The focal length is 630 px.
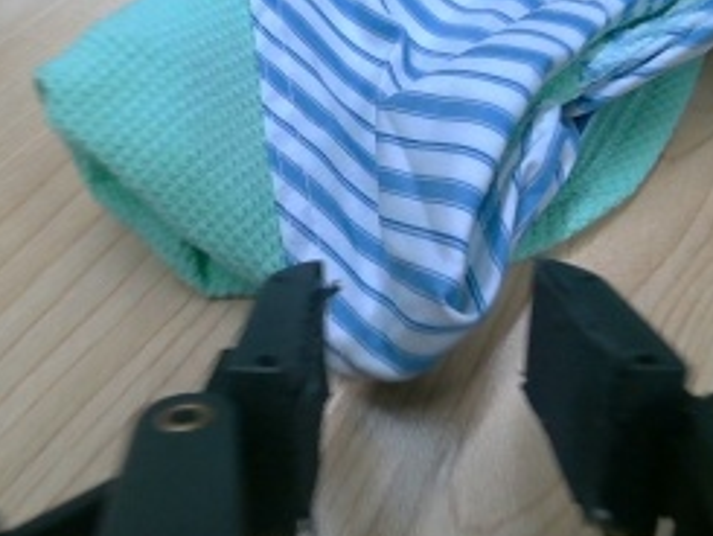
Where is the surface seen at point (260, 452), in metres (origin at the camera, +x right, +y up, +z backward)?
(-0.011, -0.022, -0.074)

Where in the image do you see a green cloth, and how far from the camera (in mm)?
(161, 115), 138 mm

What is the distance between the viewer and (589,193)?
0.470ft

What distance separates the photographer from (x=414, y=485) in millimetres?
119

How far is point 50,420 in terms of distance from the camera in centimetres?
13.3

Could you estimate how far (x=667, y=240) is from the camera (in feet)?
0.458

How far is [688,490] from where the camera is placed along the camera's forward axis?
0.066 m

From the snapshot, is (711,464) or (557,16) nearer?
(711,464)

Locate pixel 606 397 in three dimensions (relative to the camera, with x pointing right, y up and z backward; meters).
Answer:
(0.029, -0.015, -0.072)

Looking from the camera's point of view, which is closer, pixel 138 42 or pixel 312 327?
pixel 312 327

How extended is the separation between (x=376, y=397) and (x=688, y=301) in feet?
0.226

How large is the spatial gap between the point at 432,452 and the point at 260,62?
0.092 m

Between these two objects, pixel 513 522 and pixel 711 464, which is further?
pixel 513 522

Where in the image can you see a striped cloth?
[432, 115]

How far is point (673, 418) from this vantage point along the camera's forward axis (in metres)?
0.070

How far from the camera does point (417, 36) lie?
14.6 cm

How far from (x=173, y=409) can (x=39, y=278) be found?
0.098 m

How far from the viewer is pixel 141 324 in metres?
0.142

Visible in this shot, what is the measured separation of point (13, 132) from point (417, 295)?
0.136 meters
